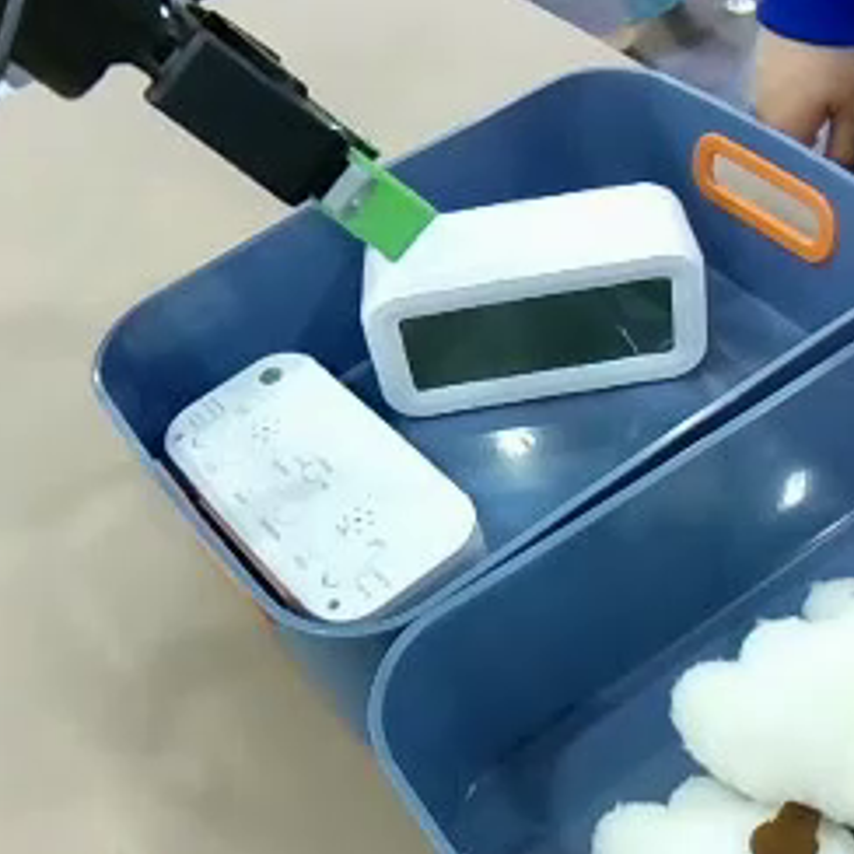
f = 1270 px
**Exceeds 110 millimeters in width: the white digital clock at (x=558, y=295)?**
no

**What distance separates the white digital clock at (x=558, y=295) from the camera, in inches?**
about 19 inches

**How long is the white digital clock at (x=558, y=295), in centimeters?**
about 13 centimeters

